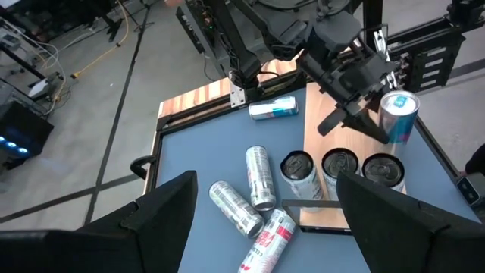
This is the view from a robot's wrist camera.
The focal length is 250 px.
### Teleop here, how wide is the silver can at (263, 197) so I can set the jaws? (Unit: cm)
5.4

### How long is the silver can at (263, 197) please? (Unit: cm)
16.1

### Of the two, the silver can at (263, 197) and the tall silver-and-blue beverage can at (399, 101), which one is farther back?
silver can

